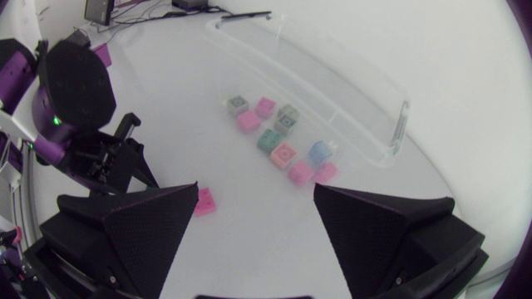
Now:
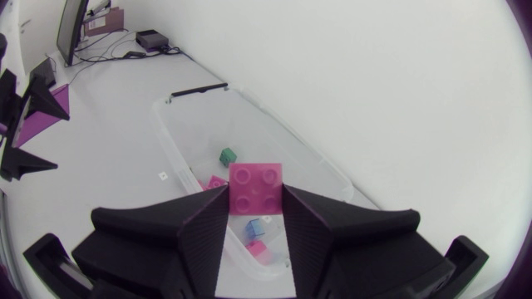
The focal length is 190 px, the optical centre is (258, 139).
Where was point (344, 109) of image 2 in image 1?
[390, 53]
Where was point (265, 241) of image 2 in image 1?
[334, 161]
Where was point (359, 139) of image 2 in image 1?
[404, 82]
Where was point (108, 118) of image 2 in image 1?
[158, 61]
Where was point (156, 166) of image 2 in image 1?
[217, 95]
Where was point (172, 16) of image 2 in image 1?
out of view
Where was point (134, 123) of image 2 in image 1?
[187, 62]
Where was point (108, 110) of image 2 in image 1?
[156, 55]
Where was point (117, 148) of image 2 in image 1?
[172, 82]
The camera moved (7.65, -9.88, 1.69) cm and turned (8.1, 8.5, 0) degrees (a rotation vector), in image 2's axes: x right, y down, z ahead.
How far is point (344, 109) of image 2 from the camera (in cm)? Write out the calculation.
Same point in image 1: (390, 53)
Lens distortion: too large to triangulate
Estimated depth ≈ 44.7 cm
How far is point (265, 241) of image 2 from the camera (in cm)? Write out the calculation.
Same point in image 1: (334, 161)
Lens distortion: too large to triangulate
Estimated depth ≈ 32.1 cm
